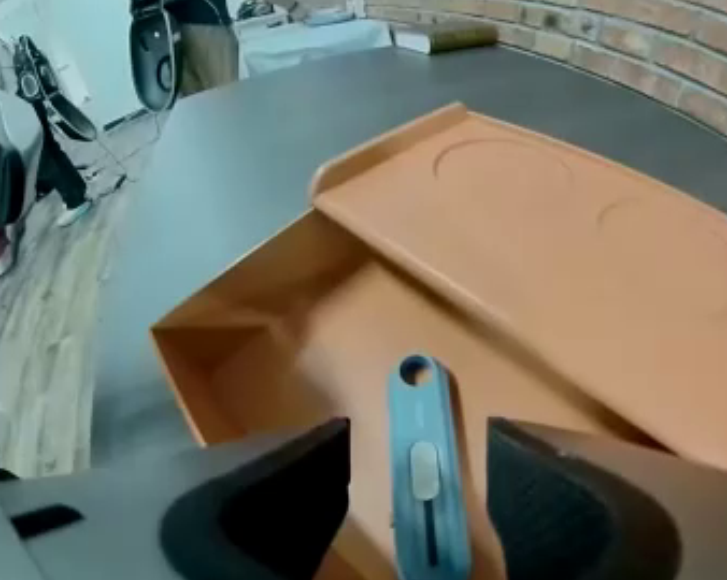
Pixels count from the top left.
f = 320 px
Operator: Straight-line distance, point (663, 402) to the box located at (291, 334)?
Robot: Somewhere around 185 millimeters.
Operator: Estimate how far from the lens the box located at (291, 334) is.
Robot: The box located at (291, 334) sits about 198 millimeters away.
Operator: What's the depth of point (411, 351) in this frame?
Robot: Around 175 millimeters.
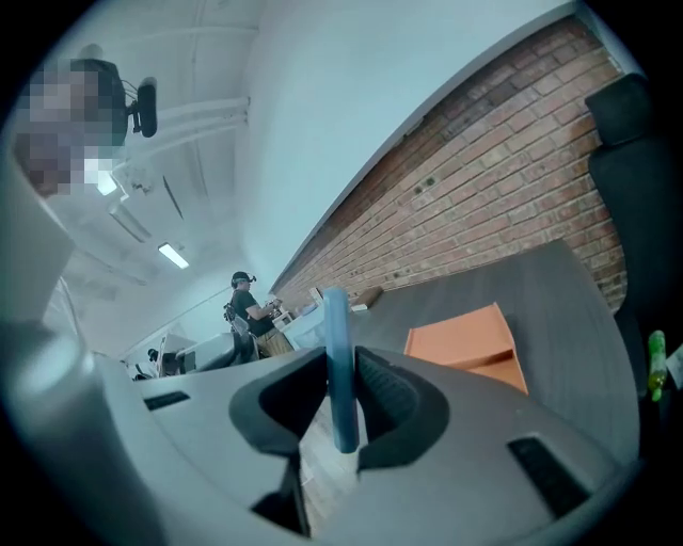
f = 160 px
Operator: Straight-line distance, the open orange box located at (461, 344) to point (290, 256)?
Robot: Somewhere around 1626 millimeters.
Operator: Estimate how far from the lens the open orange box located at (461, 344) is.
Robot: The open orange box located at (461, 344) sits about 279 millimeters away.
Operator: What's the depth of point (317, 259) in this frame?
Robot: Around 1578 millimeters.
